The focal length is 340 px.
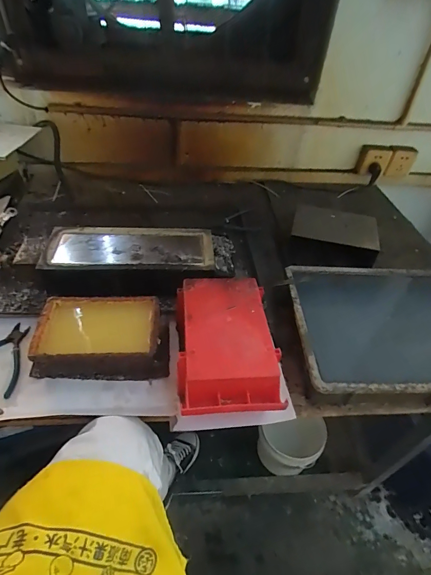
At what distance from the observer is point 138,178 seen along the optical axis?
3.912 feet

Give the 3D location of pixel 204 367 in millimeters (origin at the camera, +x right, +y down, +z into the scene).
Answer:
(-15, 115, 496)

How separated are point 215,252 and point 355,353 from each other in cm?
34.6

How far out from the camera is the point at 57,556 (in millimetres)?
373

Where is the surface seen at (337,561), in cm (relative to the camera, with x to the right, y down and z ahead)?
(38.5, 86.5, 108.4)

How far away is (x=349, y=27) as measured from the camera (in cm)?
90.3

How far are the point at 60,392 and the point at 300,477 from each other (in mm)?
876

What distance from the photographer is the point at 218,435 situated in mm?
1331

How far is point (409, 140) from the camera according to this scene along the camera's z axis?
1.142 m

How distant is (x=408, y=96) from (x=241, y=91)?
0.514 metres

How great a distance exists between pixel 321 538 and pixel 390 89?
4.728 ft

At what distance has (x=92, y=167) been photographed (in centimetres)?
113.8

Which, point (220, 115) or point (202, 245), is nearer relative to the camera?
point (202, 245)

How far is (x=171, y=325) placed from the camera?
0.688 meters

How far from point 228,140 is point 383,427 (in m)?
1.120

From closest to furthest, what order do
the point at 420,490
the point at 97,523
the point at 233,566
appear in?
the point at 97,523
the point at 233,566
the point at 420,490

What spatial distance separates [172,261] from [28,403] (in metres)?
0.362

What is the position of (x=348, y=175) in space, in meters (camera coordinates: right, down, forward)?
(0.465, -0.392, 1.206)

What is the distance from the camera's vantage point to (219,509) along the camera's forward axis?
1156 millimetres

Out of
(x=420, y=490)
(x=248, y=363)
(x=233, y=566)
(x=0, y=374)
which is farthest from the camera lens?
(x=420, y=490)

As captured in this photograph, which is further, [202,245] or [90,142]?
[90,142]

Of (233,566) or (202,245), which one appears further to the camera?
(233,566)

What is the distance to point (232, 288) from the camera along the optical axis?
62.0 cm
